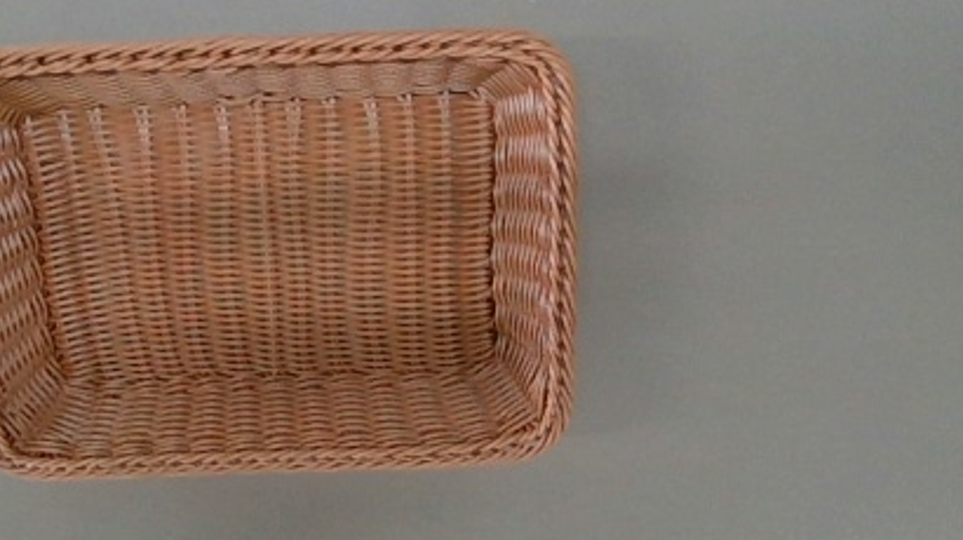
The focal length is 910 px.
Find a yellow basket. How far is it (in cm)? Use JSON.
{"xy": [238, 252], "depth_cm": 54.8}
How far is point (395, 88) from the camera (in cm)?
51.3
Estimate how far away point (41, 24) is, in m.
0.515
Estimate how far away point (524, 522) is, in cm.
59.8
